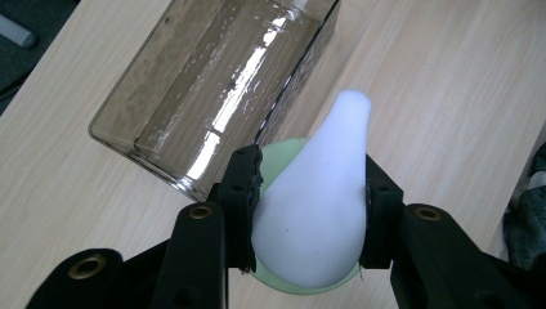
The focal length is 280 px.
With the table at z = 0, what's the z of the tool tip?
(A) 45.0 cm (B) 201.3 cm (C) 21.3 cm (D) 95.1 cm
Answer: C
